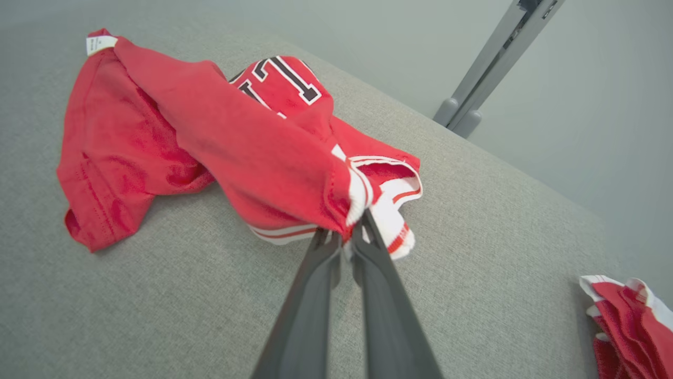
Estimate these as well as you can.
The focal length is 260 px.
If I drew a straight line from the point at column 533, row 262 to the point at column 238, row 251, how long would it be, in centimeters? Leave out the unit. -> 29.9
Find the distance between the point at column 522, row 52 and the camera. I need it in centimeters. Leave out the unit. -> 54.9
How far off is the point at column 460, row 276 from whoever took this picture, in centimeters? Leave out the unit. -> 24.1
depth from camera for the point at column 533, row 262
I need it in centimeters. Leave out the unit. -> 27.1
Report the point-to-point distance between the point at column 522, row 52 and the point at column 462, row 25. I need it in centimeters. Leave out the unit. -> 14.3
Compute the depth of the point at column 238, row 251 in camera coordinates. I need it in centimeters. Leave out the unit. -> 21.2
